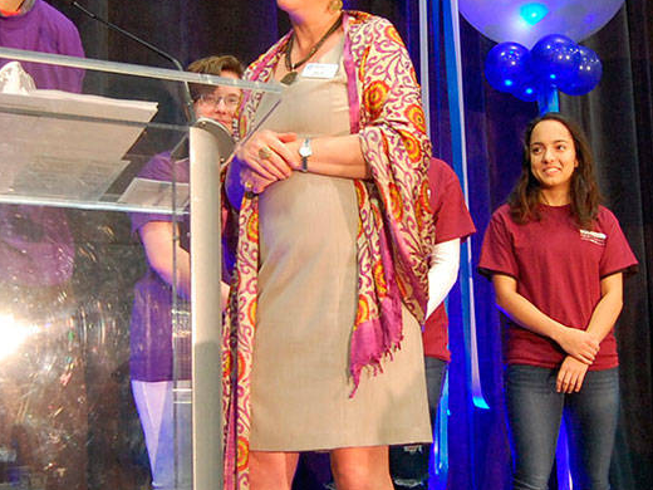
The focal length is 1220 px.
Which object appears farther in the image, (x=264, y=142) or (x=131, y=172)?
(x=264, y=142)

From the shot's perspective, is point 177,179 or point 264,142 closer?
point 177,179

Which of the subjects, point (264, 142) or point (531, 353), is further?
point (531, 353)

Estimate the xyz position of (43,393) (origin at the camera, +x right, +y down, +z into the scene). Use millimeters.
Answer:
(-309, 163, 1349)

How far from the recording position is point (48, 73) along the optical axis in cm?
135

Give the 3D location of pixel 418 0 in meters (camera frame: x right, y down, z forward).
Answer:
(0.30, -0.78, 3.90)

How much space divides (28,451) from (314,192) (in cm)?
78

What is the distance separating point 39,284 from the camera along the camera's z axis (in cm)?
137

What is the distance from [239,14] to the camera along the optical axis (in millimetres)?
3637

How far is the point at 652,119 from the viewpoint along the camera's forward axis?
4.69m

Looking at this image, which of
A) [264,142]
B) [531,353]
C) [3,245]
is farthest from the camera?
[531,353]

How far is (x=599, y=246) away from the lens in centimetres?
355

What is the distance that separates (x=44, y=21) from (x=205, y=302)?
29.2 inches

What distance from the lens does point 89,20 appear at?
3.27m

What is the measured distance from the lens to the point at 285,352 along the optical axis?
195 centimetres

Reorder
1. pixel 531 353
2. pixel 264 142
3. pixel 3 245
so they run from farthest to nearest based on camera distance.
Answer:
pixel 531 353
pixel 264 142
pixel 3 245

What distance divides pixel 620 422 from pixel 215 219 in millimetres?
2997

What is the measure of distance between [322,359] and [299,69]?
514 millimetres

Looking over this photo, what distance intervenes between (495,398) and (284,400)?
2.21 meters

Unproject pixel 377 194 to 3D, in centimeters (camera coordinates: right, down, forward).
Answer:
(8, -8, 201)

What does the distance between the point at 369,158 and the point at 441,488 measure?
6.27 feet

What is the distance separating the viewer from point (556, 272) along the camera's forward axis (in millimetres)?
3482

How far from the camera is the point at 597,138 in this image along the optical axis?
4387 mm
